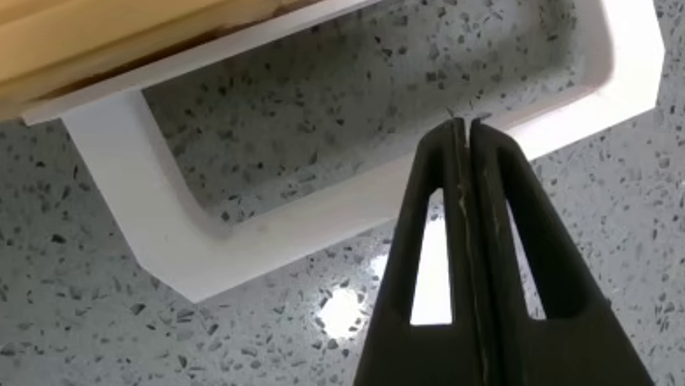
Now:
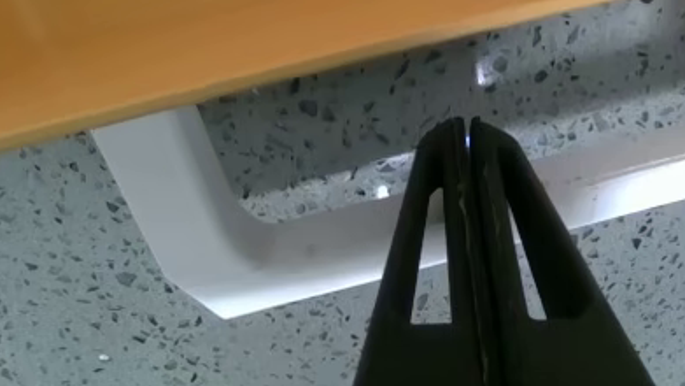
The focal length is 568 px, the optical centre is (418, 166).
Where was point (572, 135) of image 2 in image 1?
out of view
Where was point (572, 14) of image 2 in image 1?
hidden
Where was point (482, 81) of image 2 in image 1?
hidden
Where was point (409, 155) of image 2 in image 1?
out of view
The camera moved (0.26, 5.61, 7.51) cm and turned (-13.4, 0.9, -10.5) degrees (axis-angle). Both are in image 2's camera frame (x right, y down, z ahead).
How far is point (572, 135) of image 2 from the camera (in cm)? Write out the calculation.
In image 1: out of view, so can't triangulate
Depth ≈ 15.8 cm
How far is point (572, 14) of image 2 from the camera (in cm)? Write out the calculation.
In image 1: hidden, so can't triangulate
Depth ≈ 14.3 cm
